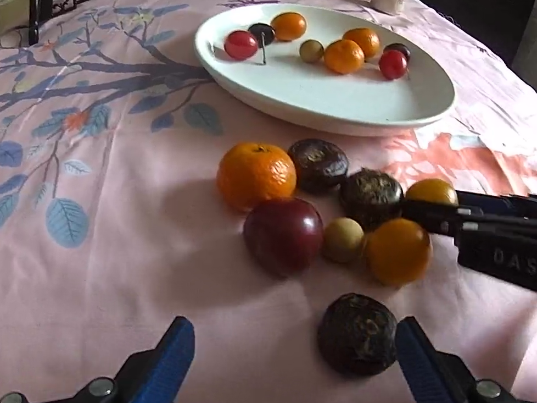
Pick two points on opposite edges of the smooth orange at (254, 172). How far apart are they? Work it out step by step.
True span ≈ 4.4 cm
Opposite edges: (217, 186), (292, 160)
Span in the image = sqrt((292 - 217)^2 + (186 - 160)^2) = 79 px
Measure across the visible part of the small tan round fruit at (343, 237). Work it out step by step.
True span ≈ 2.4 cm
Opposite edges: (339, 263), (347, 218)
Span in the image = sqrt((347 - 339)^2 + (263 - 218)^2) = 46 px
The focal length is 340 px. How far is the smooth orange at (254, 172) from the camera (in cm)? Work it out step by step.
Distance from the camera = focal length * true span / span in the image = 340 * 4.4 / 79 = 18.9 cm
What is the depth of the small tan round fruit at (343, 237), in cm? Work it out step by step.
Distance from the camera = focal length * true span / span in the image = 340 * 2.4 / 46 = 17.7 cm
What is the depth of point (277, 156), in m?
0.185
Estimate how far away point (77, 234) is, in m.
0.169
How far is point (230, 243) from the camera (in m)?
0.184
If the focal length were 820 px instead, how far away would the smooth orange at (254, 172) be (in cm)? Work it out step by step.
Distance from the camera = focal length * true span / span in the image = 820 * 4.4 / 79 = 45.7 cm
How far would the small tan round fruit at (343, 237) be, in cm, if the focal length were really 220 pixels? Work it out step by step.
Distance from the camera = focal length * true span / span in the image = 220 * 2.4 / 46 = 11.5 cm
